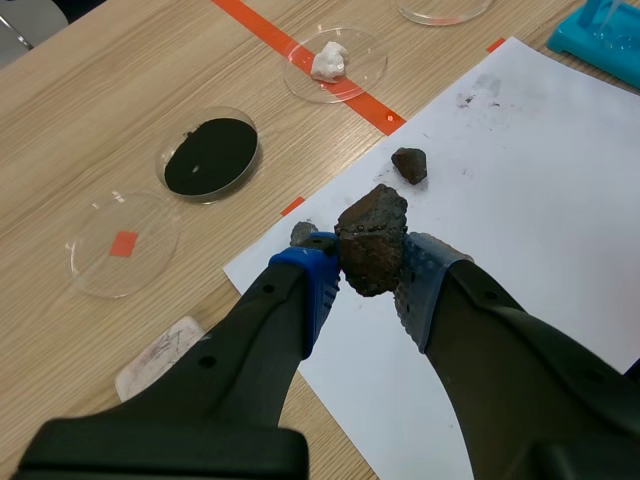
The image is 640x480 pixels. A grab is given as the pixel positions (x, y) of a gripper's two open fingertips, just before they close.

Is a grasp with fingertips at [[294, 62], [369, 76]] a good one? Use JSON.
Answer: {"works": true}

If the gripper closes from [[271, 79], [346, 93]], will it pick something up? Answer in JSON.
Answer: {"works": false, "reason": "misses"}

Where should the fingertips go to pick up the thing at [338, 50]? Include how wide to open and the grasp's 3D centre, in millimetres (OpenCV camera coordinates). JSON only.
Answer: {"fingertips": [[309, 59], [358, 71]], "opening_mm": 49, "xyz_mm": [8, -158, 340]}

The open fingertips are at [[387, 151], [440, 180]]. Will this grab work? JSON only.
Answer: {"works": true}

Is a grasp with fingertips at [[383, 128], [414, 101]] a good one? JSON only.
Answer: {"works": false, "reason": "misses"}

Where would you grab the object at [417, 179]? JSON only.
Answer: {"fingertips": [[392, 187], [429, 150]]}

